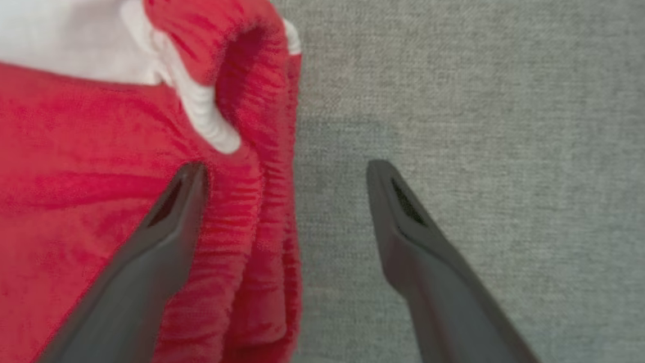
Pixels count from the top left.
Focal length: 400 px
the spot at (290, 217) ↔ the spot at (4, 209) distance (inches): 3.3
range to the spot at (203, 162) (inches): 4.0
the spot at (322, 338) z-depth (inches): 5.0
